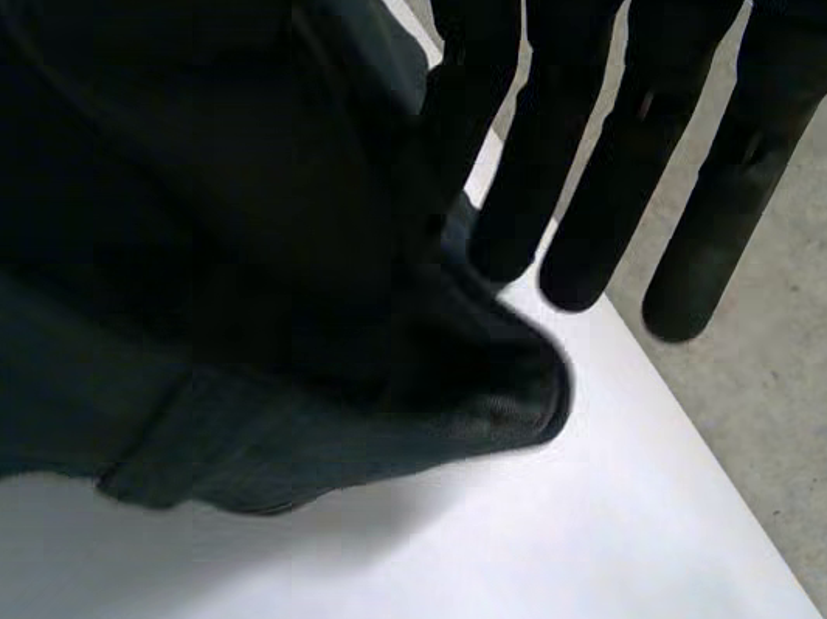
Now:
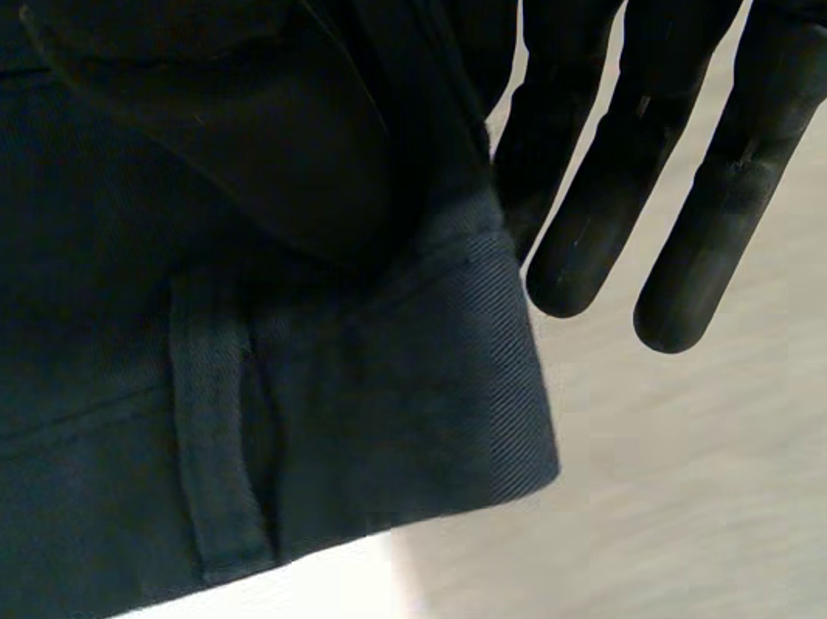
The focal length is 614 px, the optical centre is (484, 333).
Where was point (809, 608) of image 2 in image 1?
out of view
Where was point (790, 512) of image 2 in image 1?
out of view
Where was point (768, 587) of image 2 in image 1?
out of view
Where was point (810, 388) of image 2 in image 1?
out of view
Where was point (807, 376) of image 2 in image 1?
out of view
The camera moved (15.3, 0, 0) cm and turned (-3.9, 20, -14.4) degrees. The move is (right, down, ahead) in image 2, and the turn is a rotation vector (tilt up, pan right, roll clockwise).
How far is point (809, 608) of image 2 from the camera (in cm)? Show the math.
In image 1: out of view, so can't triangulate
Depth ≈ 56.9 cm
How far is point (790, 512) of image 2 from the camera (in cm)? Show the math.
In image 1: out of view, so can't triangulate
Depth ≈ 56.4 cm
